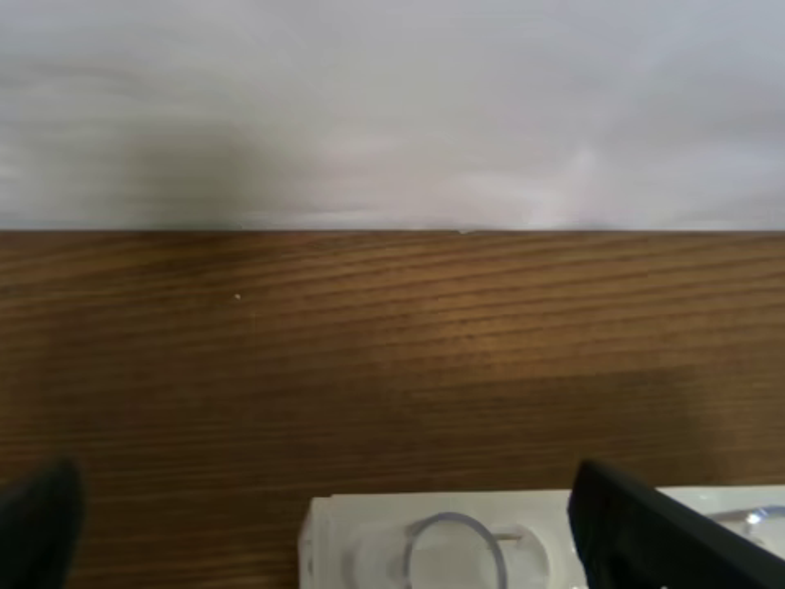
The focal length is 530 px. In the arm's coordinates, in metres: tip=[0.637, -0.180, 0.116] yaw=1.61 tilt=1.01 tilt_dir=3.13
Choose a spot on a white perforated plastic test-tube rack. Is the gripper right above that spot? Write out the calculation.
White perforated plastic test-tube rack: pixel (465, 548)
Spot straight below the gripper: (314, 517)
Error right in the picture ≈ 0.035 m
Error up in the picture ≈ -0.005 m
Picture right, in the arm's axes = (cos(yaw), sin(yaw)) = (cos(1.61), sin(1.61)) = (-0.039, 0.999)
Picture up, in the arm's axes = (-sin(yaw), cos(yaw)) = (-0.999, -0.039)
Move = error right * picture right + error up * picture up = 0.035 * (-0.039, 0.999) + (-0.005) * (-0.999, -0.039) = (0.004, 0.035) m
Target = tip + move = (0.637, -0.180) + (0.004, 0.035) = (0.641, -0.145) m
Length of the move = sqrt(0.004^2 + 0.035^2) = 0.035 m
Lined up (within 0.02 m)? 0.035 >= 0.02, so no
